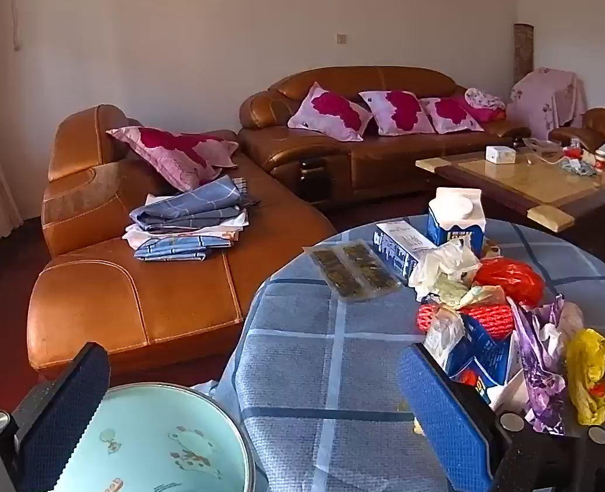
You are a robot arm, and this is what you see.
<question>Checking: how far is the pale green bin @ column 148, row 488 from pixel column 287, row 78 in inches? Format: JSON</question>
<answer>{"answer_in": 104.2}</answer>
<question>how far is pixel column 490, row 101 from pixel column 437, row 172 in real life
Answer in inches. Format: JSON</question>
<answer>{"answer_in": 67.8}</answer>
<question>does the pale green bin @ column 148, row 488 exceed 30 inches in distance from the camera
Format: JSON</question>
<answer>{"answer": false}</answer>
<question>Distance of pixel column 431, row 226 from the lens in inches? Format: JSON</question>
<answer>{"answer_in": 19.8}</answer>
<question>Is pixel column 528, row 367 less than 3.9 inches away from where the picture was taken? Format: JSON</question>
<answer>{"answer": false}</answer>
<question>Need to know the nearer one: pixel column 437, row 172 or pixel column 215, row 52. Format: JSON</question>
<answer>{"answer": "pixel column 437, row 172"}</answer>
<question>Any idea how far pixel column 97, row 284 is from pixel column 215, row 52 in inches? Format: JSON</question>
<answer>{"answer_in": 84.2}</answer>
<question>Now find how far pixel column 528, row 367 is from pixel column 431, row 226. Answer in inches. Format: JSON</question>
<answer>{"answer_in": 11.9}</answer>
